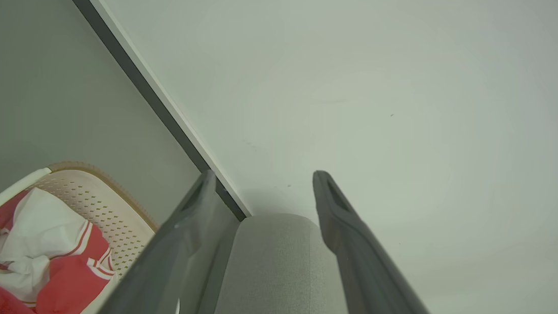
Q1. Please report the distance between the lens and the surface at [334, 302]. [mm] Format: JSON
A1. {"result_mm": 596}

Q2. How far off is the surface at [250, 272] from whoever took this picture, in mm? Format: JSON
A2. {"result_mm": 600}

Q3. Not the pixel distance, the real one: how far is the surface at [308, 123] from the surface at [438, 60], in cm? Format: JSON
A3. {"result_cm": 32.5}

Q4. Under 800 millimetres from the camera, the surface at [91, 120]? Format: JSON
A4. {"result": true}

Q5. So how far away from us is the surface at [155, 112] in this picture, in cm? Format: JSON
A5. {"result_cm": 67.8}

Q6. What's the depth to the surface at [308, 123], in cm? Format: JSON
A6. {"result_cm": 67.9}

